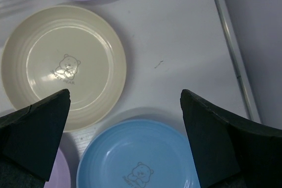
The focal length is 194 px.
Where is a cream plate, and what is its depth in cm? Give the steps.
Location: (64, 66)
Opposite edges: (7, 39), (121, 91)
Span in pixels = √((121 − 7)² + (91 − 39)²) = 125 px
Real span ≈ 19.7 cm
Distance = focal length × real span / span in pixels = 194 × 19.7 / 125 = 30.6 cm
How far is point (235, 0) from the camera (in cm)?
33.7
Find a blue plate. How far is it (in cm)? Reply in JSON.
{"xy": [139, 159], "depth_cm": 32.0}
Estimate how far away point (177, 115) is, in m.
0.323
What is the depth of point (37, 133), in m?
0.099
